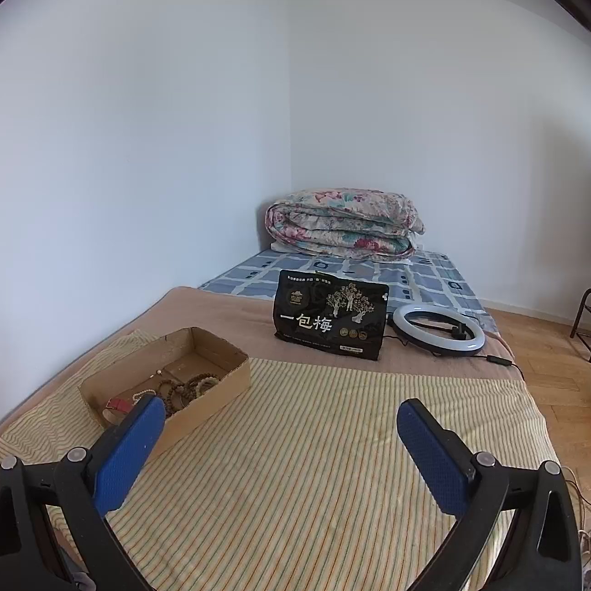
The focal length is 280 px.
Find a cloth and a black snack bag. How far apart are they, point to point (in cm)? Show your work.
Cloth: pixel (373, 225), depth ≈ 116.9 cm
Black snack bag: pixel (322, 311), depth ≈ 57.0 cm
Difference in the image plane ≈ 52.2 cm
Depth difference = 116.9 - 57.0 = 59.9 cm
Total distance = √(difference in the image plane² + depth difference²) = √(52.2² + 59.9²) = 79.5 cm
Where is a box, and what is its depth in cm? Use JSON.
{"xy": [188, 353], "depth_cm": 54.6}
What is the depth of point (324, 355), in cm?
56.3
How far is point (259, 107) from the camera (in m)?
1.104
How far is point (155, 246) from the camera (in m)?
0.744
